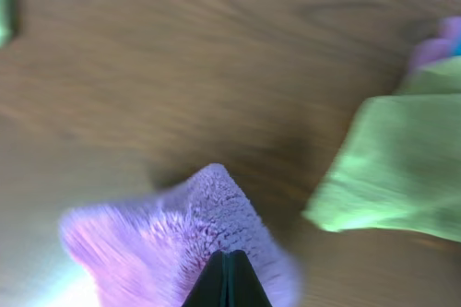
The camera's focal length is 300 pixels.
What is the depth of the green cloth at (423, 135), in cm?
33.1
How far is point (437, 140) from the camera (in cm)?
30.4
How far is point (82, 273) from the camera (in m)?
0.328
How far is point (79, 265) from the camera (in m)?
0.330
